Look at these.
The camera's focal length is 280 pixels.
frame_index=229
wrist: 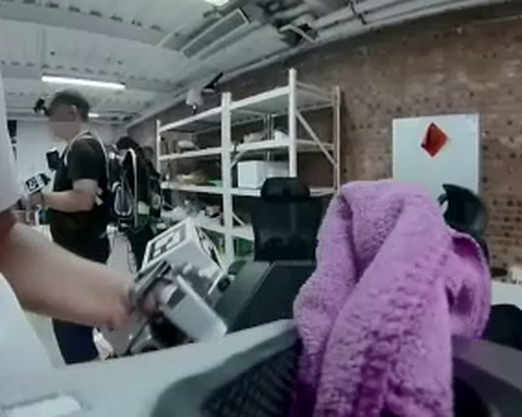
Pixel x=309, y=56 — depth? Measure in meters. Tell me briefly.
Depth: 2.54 m.
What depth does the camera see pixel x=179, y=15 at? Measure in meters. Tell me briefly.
2.58 m, roughly.
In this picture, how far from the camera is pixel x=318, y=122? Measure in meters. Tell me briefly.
Estimated at 2.49 m.
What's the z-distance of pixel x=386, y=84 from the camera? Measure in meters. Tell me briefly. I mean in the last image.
1.97 m or so.
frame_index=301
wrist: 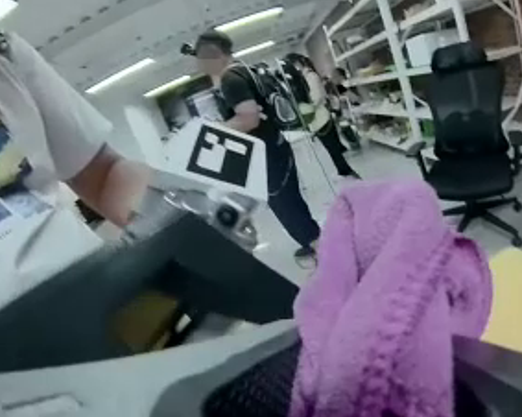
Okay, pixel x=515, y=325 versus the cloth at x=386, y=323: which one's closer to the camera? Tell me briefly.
The cloth at x=386, y=323.
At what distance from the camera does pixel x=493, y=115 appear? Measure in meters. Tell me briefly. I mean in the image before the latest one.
Maybe 1.38 m.
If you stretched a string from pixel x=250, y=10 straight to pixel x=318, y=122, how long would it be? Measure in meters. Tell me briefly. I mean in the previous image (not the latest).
1.21 m or so.
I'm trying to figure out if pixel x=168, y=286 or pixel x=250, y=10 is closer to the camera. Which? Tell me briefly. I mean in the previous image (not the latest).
Closer: pixel x=168, y=286
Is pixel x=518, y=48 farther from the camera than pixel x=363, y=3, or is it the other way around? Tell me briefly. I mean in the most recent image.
Looks like pixel x=363, y=3.
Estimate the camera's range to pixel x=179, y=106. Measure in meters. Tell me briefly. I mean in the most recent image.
Estimated at 5.08 m.
